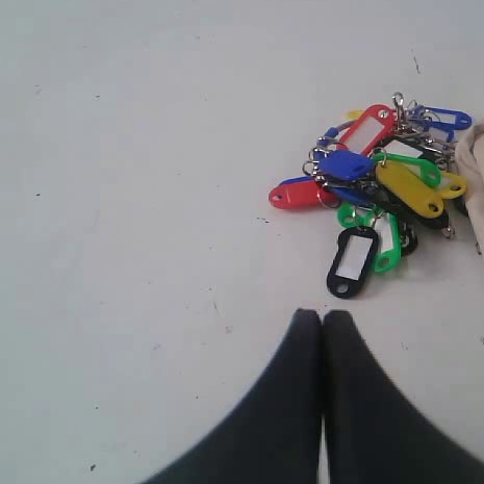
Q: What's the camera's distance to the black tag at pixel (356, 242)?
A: 283mm
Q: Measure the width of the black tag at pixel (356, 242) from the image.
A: 20mm
